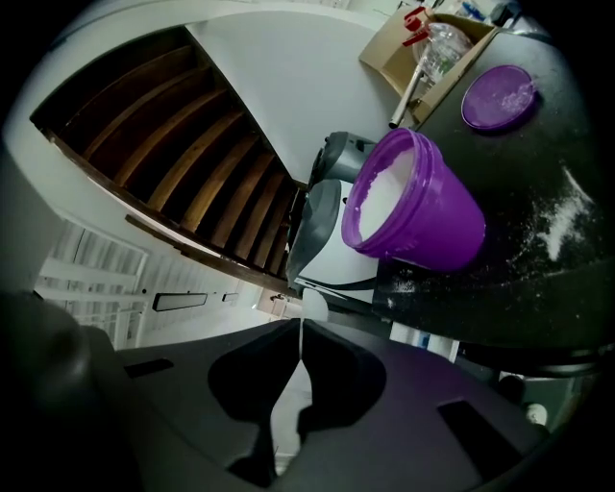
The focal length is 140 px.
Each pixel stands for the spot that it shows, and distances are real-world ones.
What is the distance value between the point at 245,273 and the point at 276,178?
1.170 metres

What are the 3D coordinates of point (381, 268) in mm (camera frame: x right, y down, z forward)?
(196, 49, 336)

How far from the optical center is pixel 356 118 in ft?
3.096

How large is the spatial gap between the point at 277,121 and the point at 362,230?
1.518 m

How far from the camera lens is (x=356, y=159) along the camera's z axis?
33.86 inches

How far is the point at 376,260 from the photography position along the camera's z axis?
51.9 centimetres

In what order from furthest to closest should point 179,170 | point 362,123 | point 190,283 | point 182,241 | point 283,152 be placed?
point 190,283
point 283,152
point 182,241
point 362,123
point 179,170

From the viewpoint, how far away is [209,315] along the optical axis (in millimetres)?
2987

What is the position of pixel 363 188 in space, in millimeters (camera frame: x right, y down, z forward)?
(108, -108, 239)

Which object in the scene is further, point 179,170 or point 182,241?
point 182,241

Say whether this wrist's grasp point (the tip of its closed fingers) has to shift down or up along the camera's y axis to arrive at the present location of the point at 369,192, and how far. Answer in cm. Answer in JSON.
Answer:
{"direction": "up", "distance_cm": 15.5}

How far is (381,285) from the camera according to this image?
1.046 ft

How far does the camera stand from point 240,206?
1.212m

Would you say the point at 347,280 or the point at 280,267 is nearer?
the point at 347,280

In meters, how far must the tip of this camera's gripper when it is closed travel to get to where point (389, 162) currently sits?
0.256

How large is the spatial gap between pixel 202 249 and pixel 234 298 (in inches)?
115.70

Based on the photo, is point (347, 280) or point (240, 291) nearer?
point (347, 280)

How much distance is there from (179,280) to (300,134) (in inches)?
97.72

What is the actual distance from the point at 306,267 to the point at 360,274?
0.747 feet

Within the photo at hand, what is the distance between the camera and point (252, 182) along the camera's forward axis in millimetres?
1296

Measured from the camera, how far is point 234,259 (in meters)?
1.210

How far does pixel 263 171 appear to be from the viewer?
1.356m

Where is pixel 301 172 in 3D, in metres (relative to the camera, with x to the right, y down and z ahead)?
(-0.031, -0.962, 1.694)

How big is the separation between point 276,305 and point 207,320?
2380 millimetres

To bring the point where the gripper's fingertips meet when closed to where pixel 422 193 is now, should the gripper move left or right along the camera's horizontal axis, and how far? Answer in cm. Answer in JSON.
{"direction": "right", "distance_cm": 10.2}

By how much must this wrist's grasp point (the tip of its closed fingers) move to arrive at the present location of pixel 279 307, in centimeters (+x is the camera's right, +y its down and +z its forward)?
(-83.7, 194.4, 465.5)

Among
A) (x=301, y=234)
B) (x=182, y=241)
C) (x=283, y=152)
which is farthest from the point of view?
(x=283, y=152)
